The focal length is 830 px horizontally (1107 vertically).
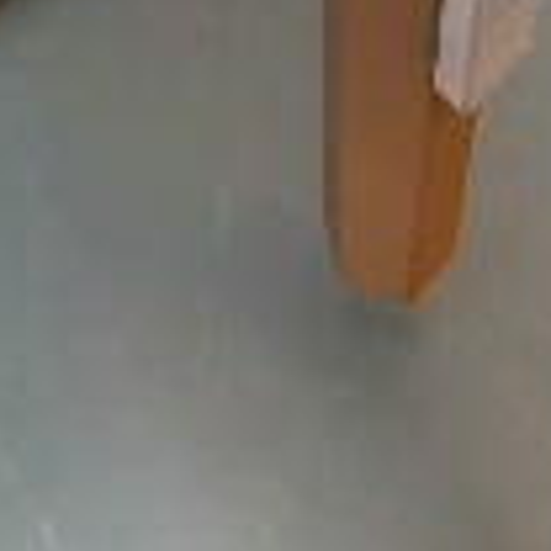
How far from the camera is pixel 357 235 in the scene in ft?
0.619

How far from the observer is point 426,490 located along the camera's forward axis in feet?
0.670

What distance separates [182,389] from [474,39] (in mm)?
116

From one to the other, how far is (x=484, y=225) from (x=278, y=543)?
0.283 ft

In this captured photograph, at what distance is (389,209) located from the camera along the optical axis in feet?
0.580

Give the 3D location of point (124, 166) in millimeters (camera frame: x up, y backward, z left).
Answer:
(24, -243, 43)

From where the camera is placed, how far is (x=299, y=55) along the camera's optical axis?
0.256m

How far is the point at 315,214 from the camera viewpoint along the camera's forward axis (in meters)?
0.234

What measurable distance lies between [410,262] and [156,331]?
73 millimetres

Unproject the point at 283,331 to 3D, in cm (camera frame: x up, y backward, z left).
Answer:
(-1.0, -22.2, -0.3)

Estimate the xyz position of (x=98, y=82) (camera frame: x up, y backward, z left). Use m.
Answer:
(0.045, -0.255, 0.054)

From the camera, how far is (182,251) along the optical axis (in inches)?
9.12

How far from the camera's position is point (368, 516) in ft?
0.665

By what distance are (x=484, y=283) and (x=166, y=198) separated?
0.090 m

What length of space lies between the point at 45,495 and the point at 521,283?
12.8 centimetres

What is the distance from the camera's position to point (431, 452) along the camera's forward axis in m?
0.207

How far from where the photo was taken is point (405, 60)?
0.147 meters

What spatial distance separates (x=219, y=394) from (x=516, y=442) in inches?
2.95
